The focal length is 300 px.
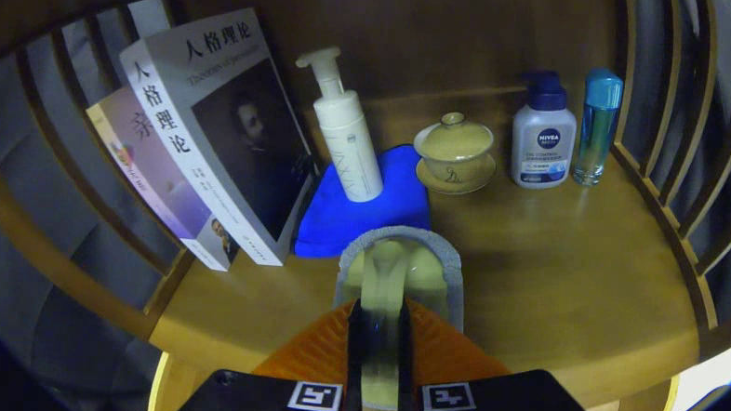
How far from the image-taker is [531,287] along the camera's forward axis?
0.214m

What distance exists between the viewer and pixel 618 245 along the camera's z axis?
0.206m

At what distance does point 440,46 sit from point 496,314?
0.984 ft

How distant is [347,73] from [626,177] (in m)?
0.359

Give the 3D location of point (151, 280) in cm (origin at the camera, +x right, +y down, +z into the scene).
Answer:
(-25.2, 10.6, 28.2)

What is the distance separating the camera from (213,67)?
0.668ft

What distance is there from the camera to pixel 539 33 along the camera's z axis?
23.0 cm

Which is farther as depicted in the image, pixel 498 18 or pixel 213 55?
pixel 498 18

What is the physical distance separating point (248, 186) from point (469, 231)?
20.8 cm

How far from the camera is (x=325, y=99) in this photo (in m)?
0.256

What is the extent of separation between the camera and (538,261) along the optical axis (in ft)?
0.752

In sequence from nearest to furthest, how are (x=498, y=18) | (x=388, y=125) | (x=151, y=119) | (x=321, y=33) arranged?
(x=151, y=119)
(x=498, y=18)
(x=321, y=33)
(x=388, y=125)

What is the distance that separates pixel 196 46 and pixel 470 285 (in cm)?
31.4

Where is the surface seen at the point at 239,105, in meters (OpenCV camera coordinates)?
(-0.115, -0.100, 0.243)

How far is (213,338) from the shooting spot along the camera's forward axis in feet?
0.809

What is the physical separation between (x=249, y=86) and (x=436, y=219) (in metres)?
0.239

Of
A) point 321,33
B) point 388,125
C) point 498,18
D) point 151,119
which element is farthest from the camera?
point 388,125

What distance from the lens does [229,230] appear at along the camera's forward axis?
0.270 metres

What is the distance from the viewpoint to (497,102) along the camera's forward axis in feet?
1.011

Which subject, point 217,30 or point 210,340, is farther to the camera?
point 210,340

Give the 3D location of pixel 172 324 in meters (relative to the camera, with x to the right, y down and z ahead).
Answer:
(-0.218, 0.157, 0.267)

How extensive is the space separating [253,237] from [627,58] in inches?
17.37

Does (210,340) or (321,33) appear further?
(321,33)
